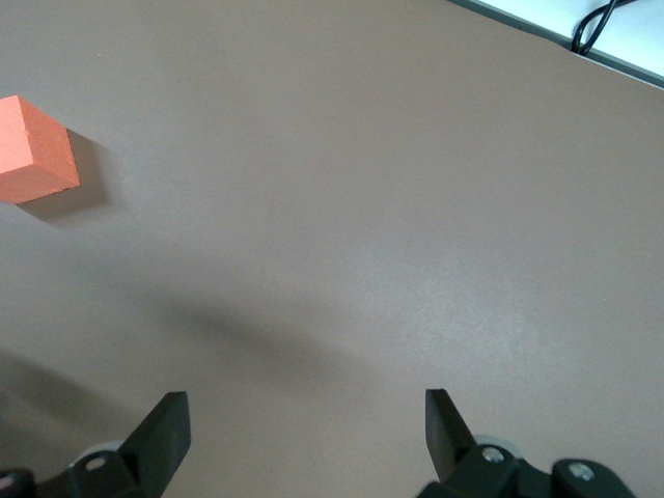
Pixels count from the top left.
1. i need the depth for the point at (19,402)
(in centimetres) Digits only.
34.0
2. Please tell me the depth of the point at (462,202) as seen from the camera. (in centimetres) Digits only.
36.5
3. What distance is the point at (568,138) from the camera at in centimetres? Digits only.
37.3
4. How far does the camera sit from the point at (259,39) in centimetres? Digits only.
38.4
